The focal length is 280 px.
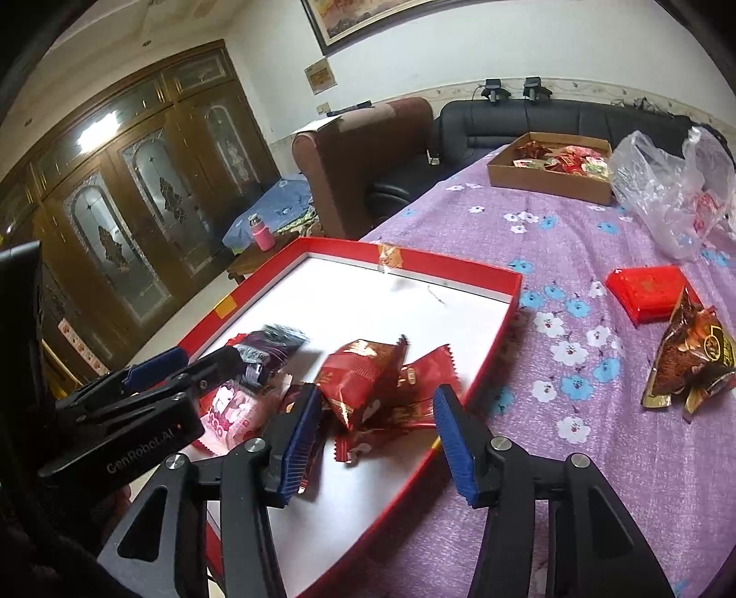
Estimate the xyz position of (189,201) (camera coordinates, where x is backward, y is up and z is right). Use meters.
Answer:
(-2.255, 1.175, -1.886)

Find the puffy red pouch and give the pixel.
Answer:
(363, 372)

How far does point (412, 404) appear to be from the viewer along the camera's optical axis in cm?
14.1

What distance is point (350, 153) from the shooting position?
3.871ft

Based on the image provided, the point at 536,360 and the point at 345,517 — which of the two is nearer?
the point at 345,517

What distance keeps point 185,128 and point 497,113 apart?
2821mm

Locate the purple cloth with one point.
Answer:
(632, 460)

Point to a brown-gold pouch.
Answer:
(690, 353)

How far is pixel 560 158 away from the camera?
0.382 m

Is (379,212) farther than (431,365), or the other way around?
(379,212)

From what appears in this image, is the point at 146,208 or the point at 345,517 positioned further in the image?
the point at 146,208

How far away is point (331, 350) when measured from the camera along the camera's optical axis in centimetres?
21.5

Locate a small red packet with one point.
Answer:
(644, 290)

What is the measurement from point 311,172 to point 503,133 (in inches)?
38.87

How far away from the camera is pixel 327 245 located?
0.309m

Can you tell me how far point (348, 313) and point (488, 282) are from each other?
0.387 ft

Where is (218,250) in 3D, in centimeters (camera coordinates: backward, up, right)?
(-266.9, 71.5, -168.9)

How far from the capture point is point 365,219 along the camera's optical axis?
1406 millimetres

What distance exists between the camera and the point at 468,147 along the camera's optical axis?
1.282 meters

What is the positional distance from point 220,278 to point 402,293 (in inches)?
115.00

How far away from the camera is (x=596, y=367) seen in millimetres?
142
